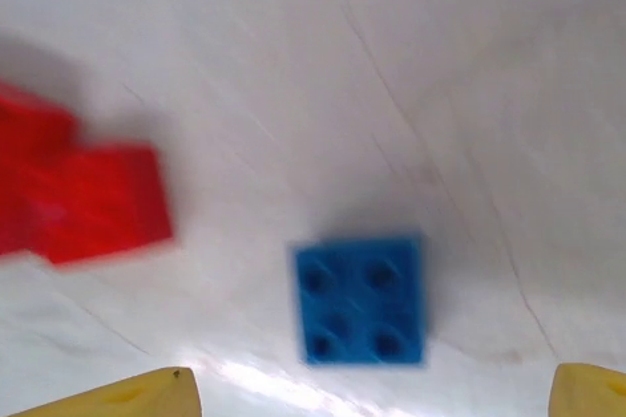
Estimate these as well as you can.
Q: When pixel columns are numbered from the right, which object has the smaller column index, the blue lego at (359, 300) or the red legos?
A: the blue lego
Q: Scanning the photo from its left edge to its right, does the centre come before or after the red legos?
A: after
